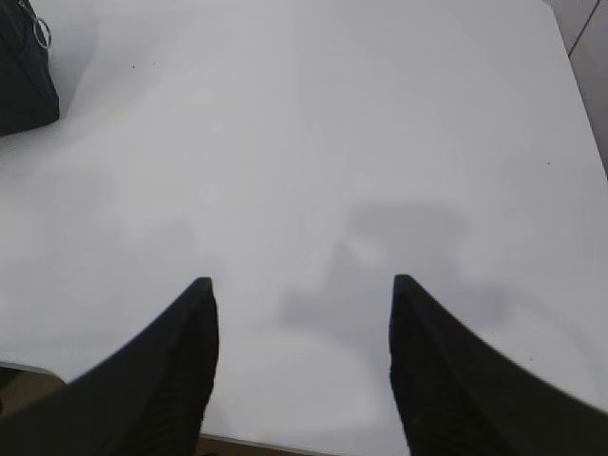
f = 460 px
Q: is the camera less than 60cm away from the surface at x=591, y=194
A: yes
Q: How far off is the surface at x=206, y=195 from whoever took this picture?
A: It's about 43.0cm away.
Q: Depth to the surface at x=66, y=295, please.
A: Estimated at 36.9cm.
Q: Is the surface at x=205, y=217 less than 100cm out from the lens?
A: yes
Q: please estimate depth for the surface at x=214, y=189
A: The depth is 43.4cm.
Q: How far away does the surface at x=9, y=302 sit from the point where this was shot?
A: 36.5cm from the camera.
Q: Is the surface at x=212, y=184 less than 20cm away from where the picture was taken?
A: no
